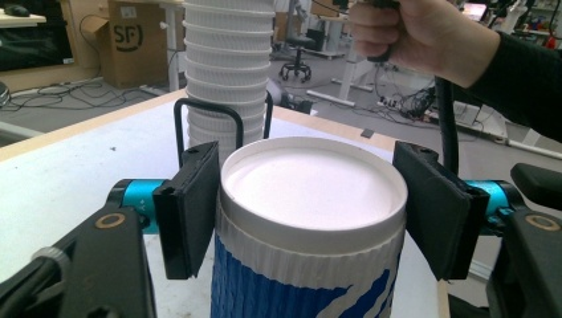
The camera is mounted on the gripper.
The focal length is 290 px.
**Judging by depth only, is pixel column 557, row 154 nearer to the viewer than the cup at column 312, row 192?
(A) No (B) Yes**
A

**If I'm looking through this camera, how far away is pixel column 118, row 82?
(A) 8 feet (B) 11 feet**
A

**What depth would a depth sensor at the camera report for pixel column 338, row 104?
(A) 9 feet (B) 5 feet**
A

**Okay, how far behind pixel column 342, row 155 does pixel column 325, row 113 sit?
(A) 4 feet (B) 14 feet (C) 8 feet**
C

